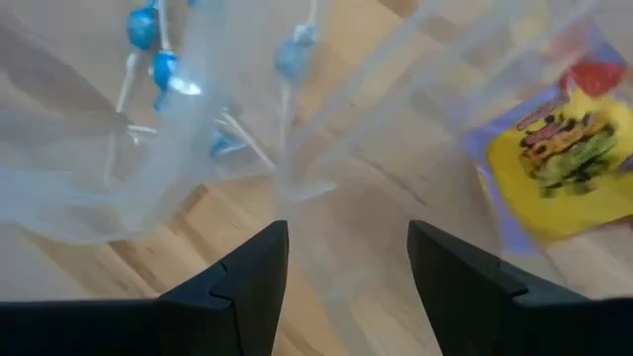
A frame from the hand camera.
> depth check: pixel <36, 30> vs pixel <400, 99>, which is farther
Pixel <36, 30>
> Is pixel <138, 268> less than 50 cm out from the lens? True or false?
True
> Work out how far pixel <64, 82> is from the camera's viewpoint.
Roughly 26.1 cm
